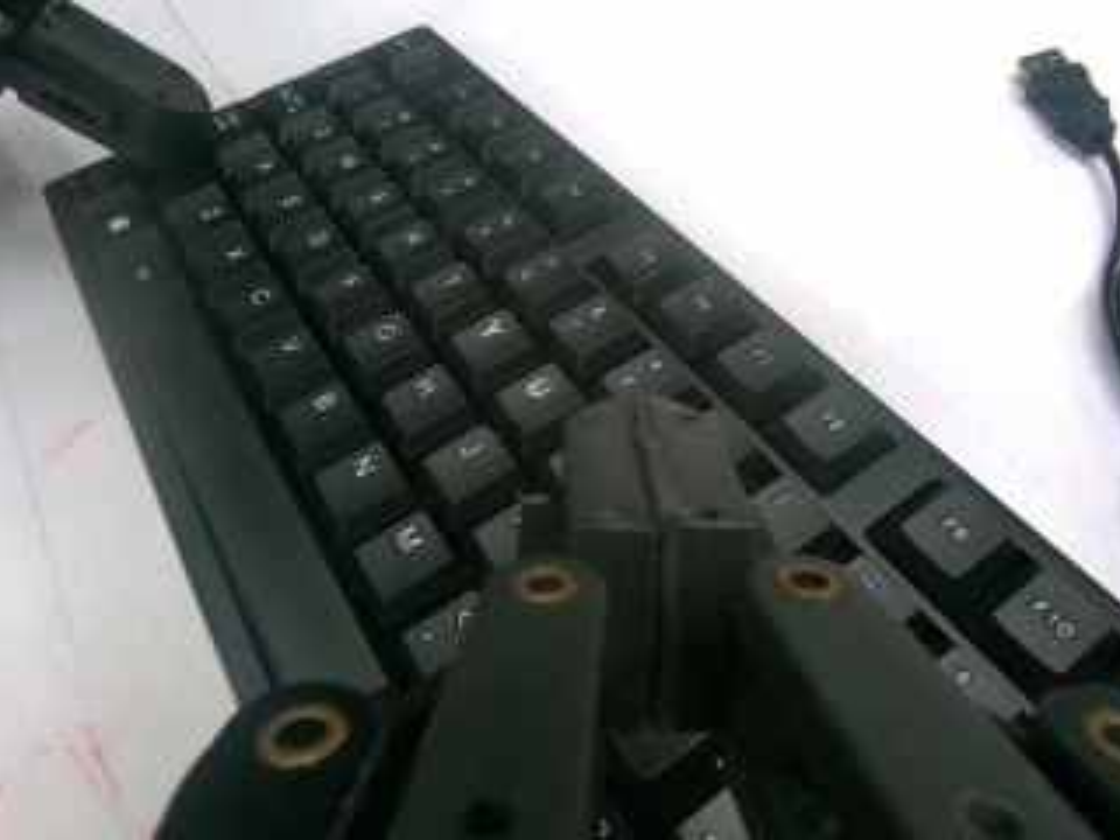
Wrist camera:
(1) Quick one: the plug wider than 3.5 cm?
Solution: no
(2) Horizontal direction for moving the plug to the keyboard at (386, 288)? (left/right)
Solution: left
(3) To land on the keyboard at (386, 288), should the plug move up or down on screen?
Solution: down
